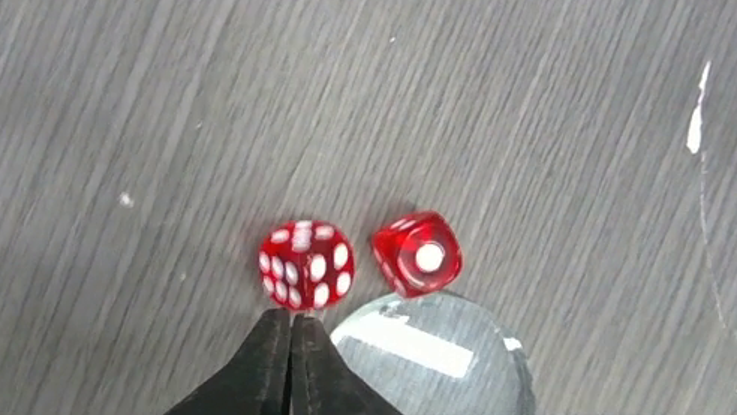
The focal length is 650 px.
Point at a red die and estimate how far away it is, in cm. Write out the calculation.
Location: (306, 250)
Endpoints: (259, 265), (352, 265)
Apparent size = 352 − 259 = 93 px
Physical size ≈ 2.4 cm
Depth = focal length × physical size ÷ apparent size = 650 × 2.4 ÷ 93 = 16.8 cm
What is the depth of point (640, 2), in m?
0.183
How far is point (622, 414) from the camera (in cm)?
19.3
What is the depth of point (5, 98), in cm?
15.8
